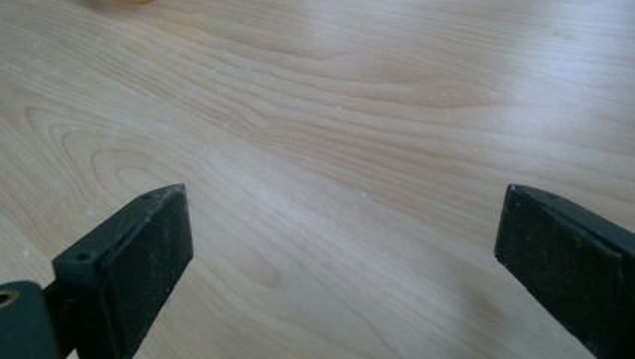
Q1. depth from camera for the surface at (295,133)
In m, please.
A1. 0.159 m.

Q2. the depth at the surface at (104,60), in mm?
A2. 225 mm.

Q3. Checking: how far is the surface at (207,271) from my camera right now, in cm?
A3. 12.4 cm.

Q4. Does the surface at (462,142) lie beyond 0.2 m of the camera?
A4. No.

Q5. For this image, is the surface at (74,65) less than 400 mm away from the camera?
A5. Yes.

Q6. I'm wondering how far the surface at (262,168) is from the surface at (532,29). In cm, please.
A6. 17.1 cm.

